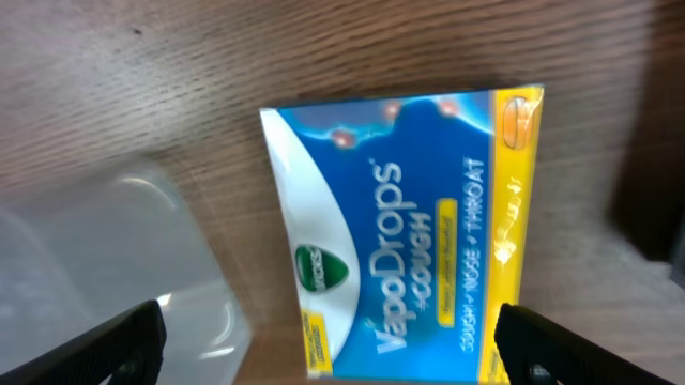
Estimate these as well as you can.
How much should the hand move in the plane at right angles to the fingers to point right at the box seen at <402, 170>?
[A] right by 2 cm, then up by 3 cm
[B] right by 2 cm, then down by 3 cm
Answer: A
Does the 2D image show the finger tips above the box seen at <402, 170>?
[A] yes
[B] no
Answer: B
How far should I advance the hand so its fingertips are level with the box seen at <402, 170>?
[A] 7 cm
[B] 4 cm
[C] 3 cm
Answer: C
